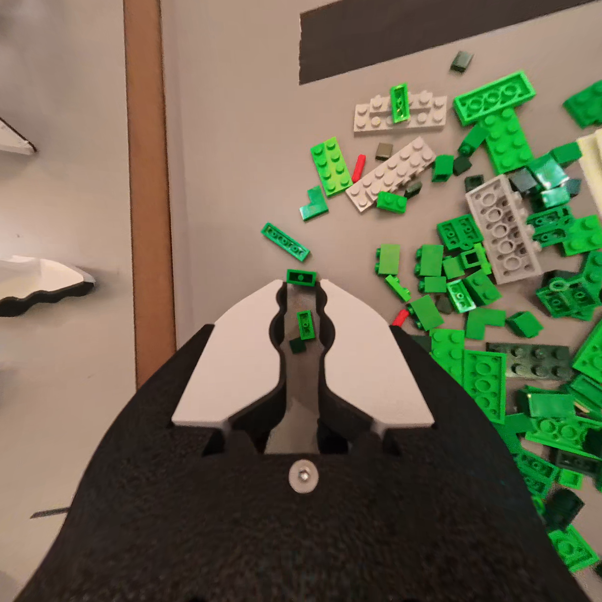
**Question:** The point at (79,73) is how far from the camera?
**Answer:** 15.9 centimetres

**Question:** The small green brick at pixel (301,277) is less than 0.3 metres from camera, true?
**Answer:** yes

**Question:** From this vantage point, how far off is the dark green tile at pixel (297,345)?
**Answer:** 14.5 centimetres

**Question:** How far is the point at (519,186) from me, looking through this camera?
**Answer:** 12.2 centimetres

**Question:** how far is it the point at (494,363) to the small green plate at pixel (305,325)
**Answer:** 9.4 centimetres

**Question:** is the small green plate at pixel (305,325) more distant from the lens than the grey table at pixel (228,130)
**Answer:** no

